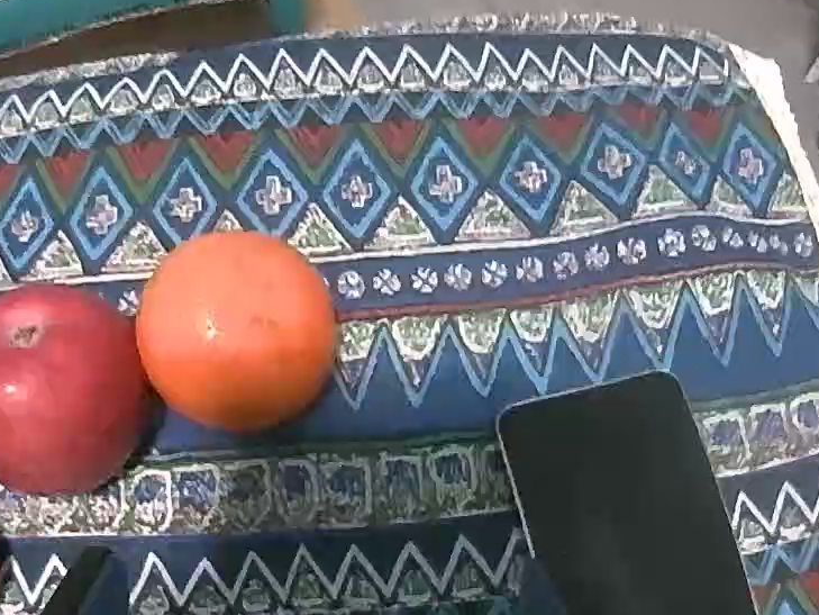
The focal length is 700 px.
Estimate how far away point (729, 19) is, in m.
0.87
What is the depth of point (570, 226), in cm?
26.3
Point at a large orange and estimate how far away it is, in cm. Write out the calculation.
Location: (235, 314)
Endpoints: (235, 232), (235, 431)
Size in the image = 431 - 232 = 199 px
Real size: about 6.3 cm
Distance = focal length * real size / size in the image = 700 * 6.3 / 199 = 22.2 cm
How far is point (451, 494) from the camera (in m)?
0.24
